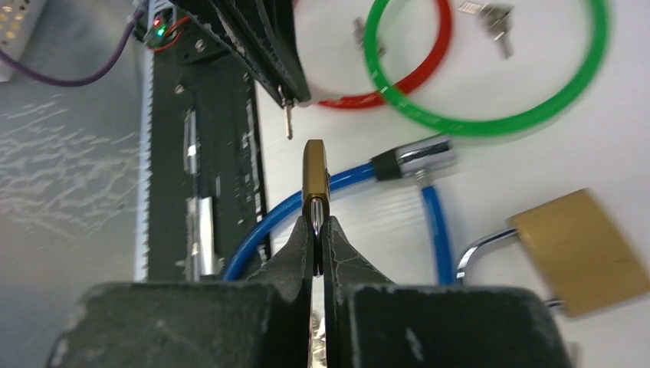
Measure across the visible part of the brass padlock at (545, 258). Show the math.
True size ≈ 6.4 cm
Opposite edges: (526, 211), (567, 314)
Apparent size = sqrt((567 - 526)^2 + (314 - 211)^2) = 111 px
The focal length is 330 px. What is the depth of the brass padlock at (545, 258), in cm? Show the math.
Depth = focal length * true size / apparent size = 330 * 6.4 / 111 = 19.0 cm
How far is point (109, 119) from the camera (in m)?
0.370
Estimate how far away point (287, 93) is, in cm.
17.3
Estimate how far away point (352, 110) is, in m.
0.292
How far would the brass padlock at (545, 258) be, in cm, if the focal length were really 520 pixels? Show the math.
Depth = focal length * true size / apparent size = 520 * 6.4 / 111 = 30.0 cm
